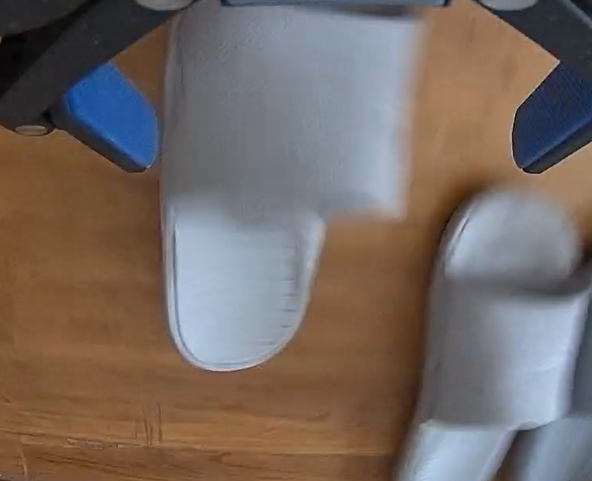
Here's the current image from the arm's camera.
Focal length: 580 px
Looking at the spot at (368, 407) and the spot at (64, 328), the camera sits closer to the spot at (64, 328).
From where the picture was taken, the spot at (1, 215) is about 0.27 metres away.
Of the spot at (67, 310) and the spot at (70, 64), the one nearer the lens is the spot at (70, 64).
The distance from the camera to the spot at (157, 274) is 0.30 metres.
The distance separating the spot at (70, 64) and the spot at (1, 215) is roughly 0.23 metres.
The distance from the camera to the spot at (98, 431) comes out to 0.33 metres.
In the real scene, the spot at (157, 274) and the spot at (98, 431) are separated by 0.11 metres, point to point.
